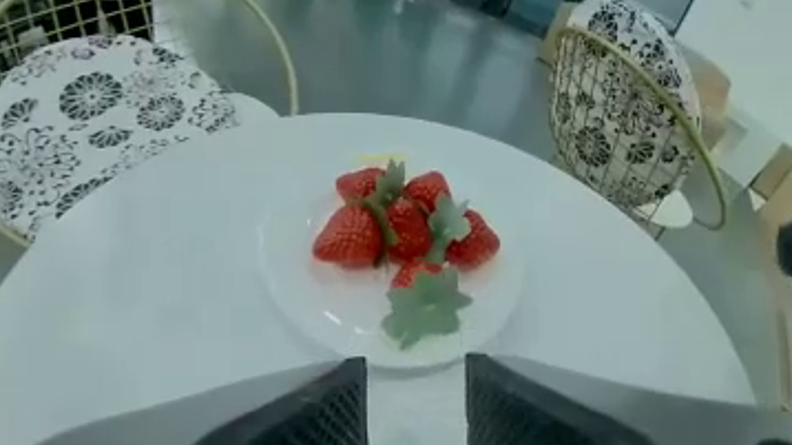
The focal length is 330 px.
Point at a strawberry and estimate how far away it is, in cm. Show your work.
Position in the image: (410, 240)
Edge pixels: (407, 200), (411, 259)
Apparent size = √((411 − 407)² + (259 − 200)²) = 59 px
Real size ≈ 3.2 cm
Distance from the camera = focal length × real size ÷ apparent size = 330 × 3.2 ÷ 59 = 17.9 cm
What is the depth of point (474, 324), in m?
0.169
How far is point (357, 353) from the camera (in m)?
0.146
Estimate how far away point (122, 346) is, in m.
0.124
